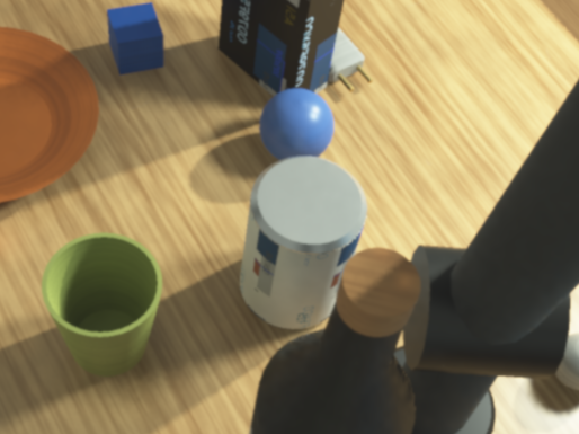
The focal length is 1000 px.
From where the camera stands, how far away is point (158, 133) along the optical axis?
0.784 metres

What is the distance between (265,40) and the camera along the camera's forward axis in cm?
77.9

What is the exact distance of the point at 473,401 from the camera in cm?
58.5

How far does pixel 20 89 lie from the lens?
0.788 metres

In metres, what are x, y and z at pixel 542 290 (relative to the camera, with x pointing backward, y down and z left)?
(-0.443, 0.032, -0.111)

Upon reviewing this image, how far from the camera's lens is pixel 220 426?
65.7cm

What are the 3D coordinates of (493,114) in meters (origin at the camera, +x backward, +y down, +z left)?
(-0.832, -0.084, -0.167)

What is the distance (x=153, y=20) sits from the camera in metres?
0.799

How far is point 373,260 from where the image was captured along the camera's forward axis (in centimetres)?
38.4

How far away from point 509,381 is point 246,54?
328 mm

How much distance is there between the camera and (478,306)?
485mm

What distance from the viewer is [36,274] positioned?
70.4 cm

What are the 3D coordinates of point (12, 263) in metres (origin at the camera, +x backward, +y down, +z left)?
(-0.707, 0.033, 0.196)
